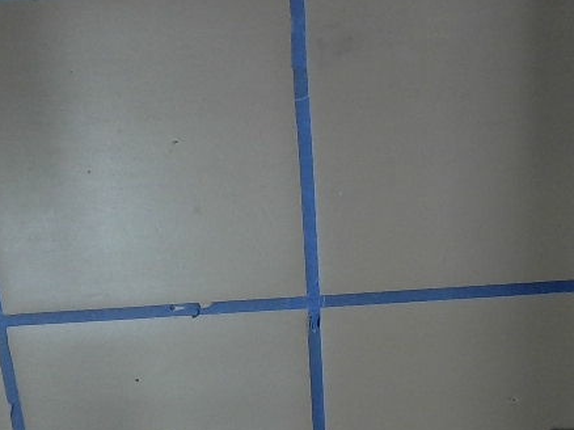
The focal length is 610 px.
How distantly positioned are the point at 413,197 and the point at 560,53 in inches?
5.69

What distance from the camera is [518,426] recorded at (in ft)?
1.630

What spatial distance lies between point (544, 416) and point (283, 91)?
0.339 m

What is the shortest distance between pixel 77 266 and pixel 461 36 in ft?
1.084

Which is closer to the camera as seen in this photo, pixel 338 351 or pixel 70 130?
pixel 70 130

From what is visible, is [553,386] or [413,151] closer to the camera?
[413,151]

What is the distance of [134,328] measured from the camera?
48.4 cm

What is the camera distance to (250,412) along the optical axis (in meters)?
0.499

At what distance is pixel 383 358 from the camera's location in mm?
485

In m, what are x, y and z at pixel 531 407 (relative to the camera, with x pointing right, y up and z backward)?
(0.202, -0.159, -0.492)

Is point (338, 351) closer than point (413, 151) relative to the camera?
No

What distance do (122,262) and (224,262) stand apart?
78mm

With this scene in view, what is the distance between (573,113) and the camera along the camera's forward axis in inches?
17.18

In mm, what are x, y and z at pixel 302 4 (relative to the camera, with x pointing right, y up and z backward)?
(11, 145, -425)

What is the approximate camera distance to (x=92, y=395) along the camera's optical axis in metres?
0.498

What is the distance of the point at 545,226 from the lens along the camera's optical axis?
45.6cm

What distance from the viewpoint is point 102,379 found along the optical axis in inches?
19.48

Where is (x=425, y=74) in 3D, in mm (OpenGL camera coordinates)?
(99, 100, -433)

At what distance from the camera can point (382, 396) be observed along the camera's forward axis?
1.617 feet

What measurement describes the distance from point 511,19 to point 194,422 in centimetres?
39.4

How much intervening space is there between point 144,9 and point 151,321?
23.2cm
